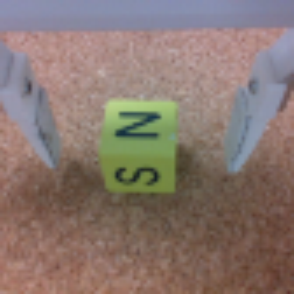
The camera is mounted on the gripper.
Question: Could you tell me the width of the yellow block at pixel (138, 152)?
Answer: 3.3cm

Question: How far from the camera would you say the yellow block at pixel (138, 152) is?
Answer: 16.2cm

